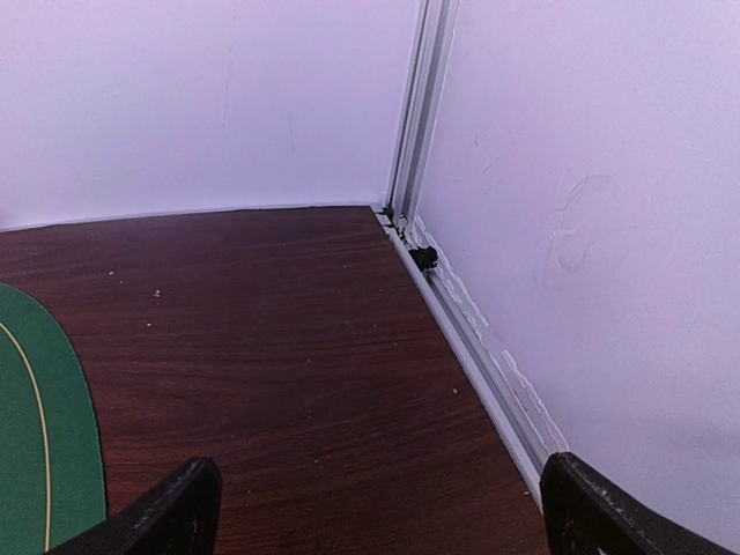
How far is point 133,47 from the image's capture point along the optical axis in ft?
0.93

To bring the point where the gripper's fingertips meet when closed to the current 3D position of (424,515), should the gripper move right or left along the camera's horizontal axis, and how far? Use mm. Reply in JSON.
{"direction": "right", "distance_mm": 25}

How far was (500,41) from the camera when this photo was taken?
282mm

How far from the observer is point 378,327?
29.4 centimetres

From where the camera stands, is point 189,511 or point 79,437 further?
point 79,437

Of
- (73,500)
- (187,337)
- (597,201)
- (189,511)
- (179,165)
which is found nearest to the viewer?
(189,511)

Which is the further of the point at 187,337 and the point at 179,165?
the point at 179,165

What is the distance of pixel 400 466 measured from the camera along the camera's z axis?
0.20 metres

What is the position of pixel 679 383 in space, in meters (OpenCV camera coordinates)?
(0.166, 0.059, 0.164)

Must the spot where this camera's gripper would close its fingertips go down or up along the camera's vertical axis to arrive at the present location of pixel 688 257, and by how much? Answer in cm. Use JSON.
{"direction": "up", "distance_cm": 6.4}

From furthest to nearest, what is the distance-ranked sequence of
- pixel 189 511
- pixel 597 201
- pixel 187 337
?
pixel 187 337 → pixel 597 201 → pixel 189 511

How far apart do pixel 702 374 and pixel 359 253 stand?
29.5 cm

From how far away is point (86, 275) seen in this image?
0.28 metres

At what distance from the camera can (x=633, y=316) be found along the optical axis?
198 mm

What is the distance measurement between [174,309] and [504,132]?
30.1 centimetres

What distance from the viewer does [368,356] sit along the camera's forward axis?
26.9 cm

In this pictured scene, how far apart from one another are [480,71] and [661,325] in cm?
26.3

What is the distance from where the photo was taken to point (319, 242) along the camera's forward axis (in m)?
0.38

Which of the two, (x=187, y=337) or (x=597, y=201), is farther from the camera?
(x=187, y=337)

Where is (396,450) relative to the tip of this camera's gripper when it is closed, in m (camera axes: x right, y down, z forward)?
(0.010, 0.048, 0.121)

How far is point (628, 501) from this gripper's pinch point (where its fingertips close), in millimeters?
61

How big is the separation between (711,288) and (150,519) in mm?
235

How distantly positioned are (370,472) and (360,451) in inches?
0.57

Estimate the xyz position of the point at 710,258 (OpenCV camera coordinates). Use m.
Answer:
(0.167, -0.008, 0.146)

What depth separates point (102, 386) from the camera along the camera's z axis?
8.07 inches

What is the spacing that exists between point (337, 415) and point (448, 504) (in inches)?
3.33

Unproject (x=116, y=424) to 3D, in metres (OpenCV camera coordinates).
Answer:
(-0.155, 0.090, 0.188)
